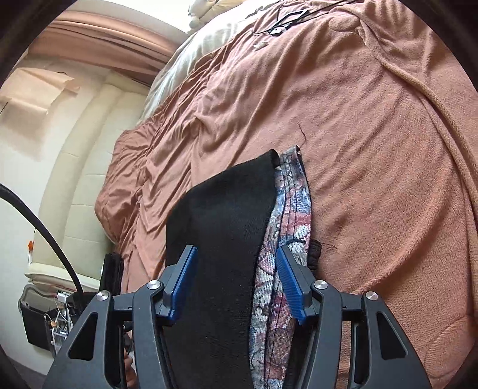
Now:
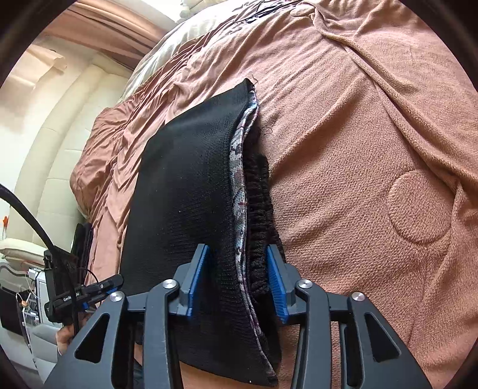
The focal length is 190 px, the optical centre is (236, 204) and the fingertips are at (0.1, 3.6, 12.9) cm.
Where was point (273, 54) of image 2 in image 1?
[322, 90]
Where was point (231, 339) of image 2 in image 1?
out of view
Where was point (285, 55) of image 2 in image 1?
[340, 96]
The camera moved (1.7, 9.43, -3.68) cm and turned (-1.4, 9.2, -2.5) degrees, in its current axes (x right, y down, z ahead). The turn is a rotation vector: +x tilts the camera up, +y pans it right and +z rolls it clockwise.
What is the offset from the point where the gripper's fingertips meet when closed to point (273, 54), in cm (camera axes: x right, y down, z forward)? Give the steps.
Match in image 1: (322, 90)
Lens distortion: too large to triangulate
Depth ≈ 18.8 cm
Right of the camera ≈ 4.9 cm
Down from the camera ≈ -19.8 cm
Offset = (right, down, depth) - fingertips = (4.9, -19.8, 18.8) - (0.1, 3.6, 12.9) = (4.8, -23.4, 5.9) cm
Between the fingers? no
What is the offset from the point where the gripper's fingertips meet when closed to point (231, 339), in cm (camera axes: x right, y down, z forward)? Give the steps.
Match in image 1: out of view, so can't triangulate
Depth ≈ 11.3 cm
Right of the camera ≈ -0.4 cm
Down from the camera ≈ 9.9 cm
Offset = (right, down, depth) - fingertips = (-0.4, 9.9, 11.3) - (0.1, 3.6, 12.9) = (-0.5, 6.3, -1.6) cm
Between the fingers? no
